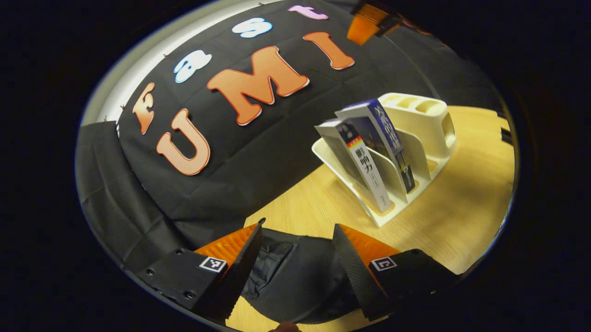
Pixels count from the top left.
From where the camera is, is pixel (377, 209) the more distant one compared to pixel (264, 131)?
Options: Yes | No
No

Distance of pixel (241, 141) from the lens?
Options: 136 cm | 63 cm
63 cm

Give an estimate of the distance between pixel (358, 92) and pixel (241, 141).
Options: 94 cm | 209 cm | 140 cm | 63 cm
63 cm

I want to know how far pixel (306, 133) is from the camera.
Options: 33 cm | 65 cm
65 cm

